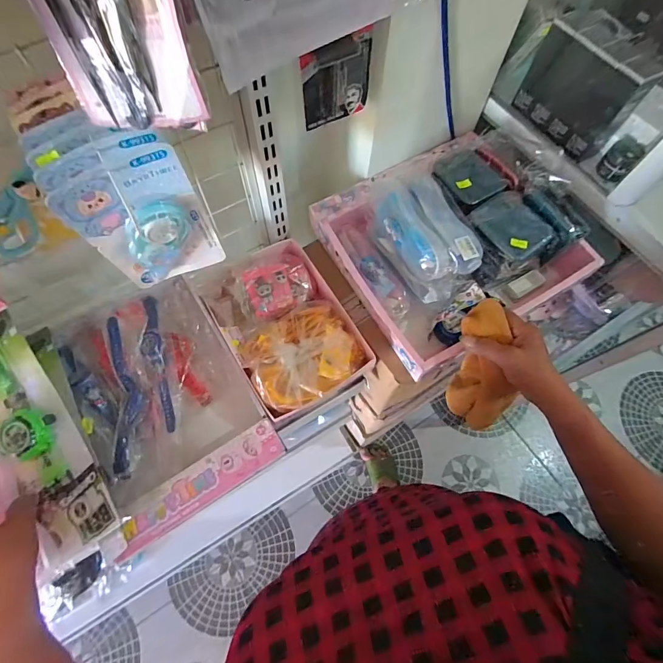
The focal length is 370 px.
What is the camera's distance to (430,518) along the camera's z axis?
10.16 inches

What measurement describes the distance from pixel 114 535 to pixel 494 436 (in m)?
1.168

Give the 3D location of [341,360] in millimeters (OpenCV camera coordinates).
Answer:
(14, 41, 511)

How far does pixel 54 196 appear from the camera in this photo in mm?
251

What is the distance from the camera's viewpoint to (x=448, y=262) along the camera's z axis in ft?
1.616

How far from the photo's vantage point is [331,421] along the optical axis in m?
0.770

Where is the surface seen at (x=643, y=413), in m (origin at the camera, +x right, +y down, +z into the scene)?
(1.117, 0.294, 1.317)

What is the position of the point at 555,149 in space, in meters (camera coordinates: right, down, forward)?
(0.334, -0.271, 0.548)

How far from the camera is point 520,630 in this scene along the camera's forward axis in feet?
0.606

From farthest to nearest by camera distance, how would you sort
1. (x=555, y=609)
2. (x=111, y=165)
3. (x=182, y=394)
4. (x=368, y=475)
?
(x=368, y=475), (x=182, y=394), (x=111, y=165), (x=555, y=609)

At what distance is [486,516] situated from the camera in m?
0.244

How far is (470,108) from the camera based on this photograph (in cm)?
59.3

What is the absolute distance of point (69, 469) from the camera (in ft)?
1.362

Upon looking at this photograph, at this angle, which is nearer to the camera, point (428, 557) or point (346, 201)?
point (428, 557)

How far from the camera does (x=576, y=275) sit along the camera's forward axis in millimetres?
516

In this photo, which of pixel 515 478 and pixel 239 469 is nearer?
pixel 239 469

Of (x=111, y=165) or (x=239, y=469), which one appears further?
(x=239, y=469)

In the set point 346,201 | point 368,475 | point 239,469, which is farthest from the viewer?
point 368,475

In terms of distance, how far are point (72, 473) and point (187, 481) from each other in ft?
0.406

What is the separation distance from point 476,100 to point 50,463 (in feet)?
2.546

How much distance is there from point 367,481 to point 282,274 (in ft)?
2.879

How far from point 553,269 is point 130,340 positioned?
0.639 metres

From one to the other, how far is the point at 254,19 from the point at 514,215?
0.406 m
